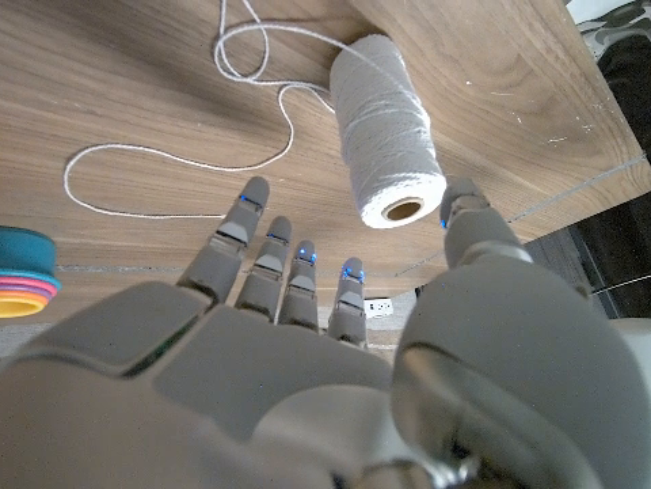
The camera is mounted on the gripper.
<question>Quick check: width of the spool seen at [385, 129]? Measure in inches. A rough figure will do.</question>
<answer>2 in</answer>
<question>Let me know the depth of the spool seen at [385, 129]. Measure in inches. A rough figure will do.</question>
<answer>6 in</answer>
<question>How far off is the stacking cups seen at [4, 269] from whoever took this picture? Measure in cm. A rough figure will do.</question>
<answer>25 cm</answer>
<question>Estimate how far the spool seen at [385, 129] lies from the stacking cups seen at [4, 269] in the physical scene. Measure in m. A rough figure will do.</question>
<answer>0.32 m</answer>
